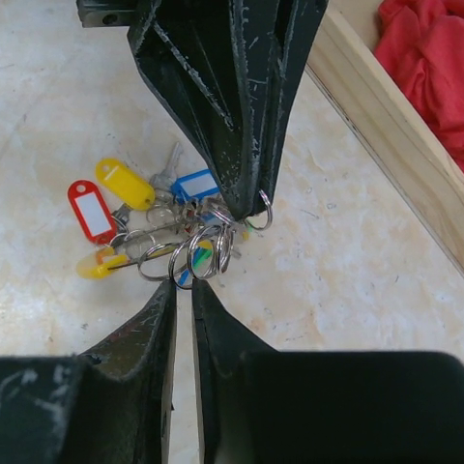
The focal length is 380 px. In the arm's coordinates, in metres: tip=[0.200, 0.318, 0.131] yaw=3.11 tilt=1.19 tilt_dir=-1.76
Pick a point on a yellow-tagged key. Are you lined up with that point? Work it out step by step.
Yellow-tagged key: pixel (113, 174)
Where the gripper would land, going straight down: (126, 312)
Gap right in the picture ≈ -0.016 m
Gap up in the picture ≈ 0.096 m
Picture right, in the arm's axes = (cos(yaw), sin(yaw)) = (cos(3.11), sin(3.11)) = (-1.000, 0.032)
Picture up, in the arm's axes = (-sin(yaw), cos(yaw)) = (-0.032, -1.000)
Move = gap right · picture right + gap up · picture up = -0.016 · (-1.000, 0.032) + 0.096 · (-0.032, -1.000) = (0.013, -0.097) m
Target = tip + move = (0.200, 0.318) + (0.013, -0.097) = (0.213, 0.221) m
Distance to move = √(0.013² + (-0.097)²) = 0.098 m
Lined up (within 0.02 m)? 0.098 ≥ 0.02, so no
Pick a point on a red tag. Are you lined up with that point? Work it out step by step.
Red tag: pixel (90, 207)
Where the gripper would land, going straight down: (126, 312)
Gap right in the picture ≈ -0.029 m
Gap up in the picture ≈ 0.070 m
Picture right, in the arm's axes = (cos(yaw), sin(yaw)) = (cos(3.11), sin(3.11)) = (-1.000, 0.032)
Picture up, in the arm's axes = (-sin(yaw), cos(yaw)) = (-0.032, -1.000)
Move = gap right · picture right + gap up · picture up = -0.029 · (-1.000, 0.032) + 0.070 · (-0.032, -1.000) = (0.027, -0.071) m
Target = tip + move = (0.200, 0.318) + (0.027, -0.071) = (0.227, 0.247) m
Distance to move = √(0.027² + (-0.071)²) = 0.076 m
Lined up (within 0.02 m)? 0.076 ≥ 0.02, so no
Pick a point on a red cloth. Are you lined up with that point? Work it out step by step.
Red cloth: pixel (442, 47)
Where the gripper would land, going straight down: (126, 312)
Gap right in the picture ≈ 0.252 m
Gap up in the picture ≈ 0.230 m
Picture right, in the arm's axes = (cos(yaw), sin(yaw)) = (cos(3.11), sin(3.11)) = (-1.000, 0.032)
Picture up, in the arm's axes = (-sin(yaw), cos(yaw)) = (-0.032, -1.000)
Move = gap right · picture right + gap up · picture up = 0.252 · (-1.000, 0.032) + 0.230 · (-0.032, -1.000) = (-0.259, -0.222) m
Target = tip + move = (0.200, 0.318) + (-0.259, -0.222) = (-0.059, 0.096) m
Distance to move = √((-0.259)² + (-0.222)²) = 0.341 m
Lined up (within 0.02 m)? 0.341 ≥ 0.02, so no
